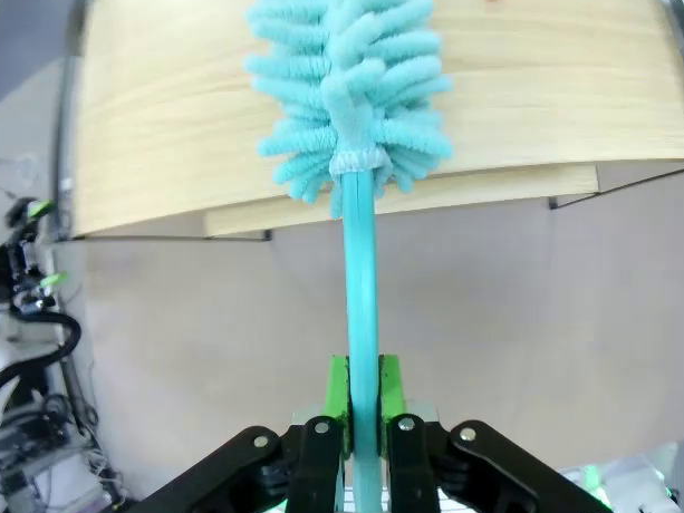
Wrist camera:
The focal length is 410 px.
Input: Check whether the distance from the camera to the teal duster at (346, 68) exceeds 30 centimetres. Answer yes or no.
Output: no
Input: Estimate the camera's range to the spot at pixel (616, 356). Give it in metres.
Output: The spot at pixel (616, 356) sits about 0.450 metres away.
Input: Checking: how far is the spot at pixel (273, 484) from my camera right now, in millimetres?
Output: Its depth is about 93 millimetres.
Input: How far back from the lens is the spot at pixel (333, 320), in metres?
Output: It's about 0.567 metres away.
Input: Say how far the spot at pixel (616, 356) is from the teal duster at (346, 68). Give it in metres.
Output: 0.528 metres or so.
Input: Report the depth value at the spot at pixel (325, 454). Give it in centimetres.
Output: Around 9.2 centimetres.
